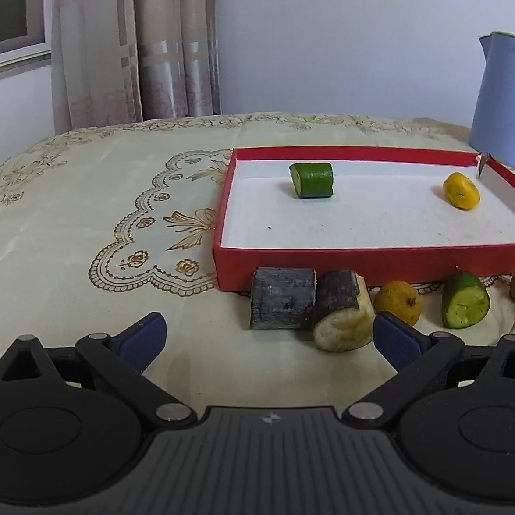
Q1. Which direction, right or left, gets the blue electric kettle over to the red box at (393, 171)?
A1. Left

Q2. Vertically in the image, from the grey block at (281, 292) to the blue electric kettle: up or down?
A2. Up

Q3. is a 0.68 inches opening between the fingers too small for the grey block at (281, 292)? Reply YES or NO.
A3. YES

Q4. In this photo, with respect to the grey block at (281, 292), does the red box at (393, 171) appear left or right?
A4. Right

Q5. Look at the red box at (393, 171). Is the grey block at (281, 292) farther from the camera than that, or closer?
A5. Closer

